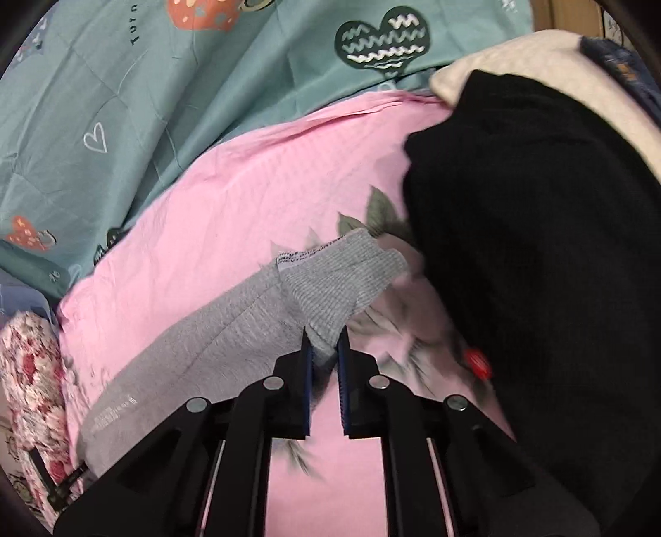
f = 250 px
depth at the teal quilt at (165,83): 0.188 m
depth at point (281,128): 0.249 m
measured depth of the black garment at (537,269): 0.086 m
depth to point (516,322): 0.092 m
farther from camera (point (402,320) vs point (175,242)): Point (175,242)
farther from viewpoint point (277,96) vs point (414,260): Point (277,96)
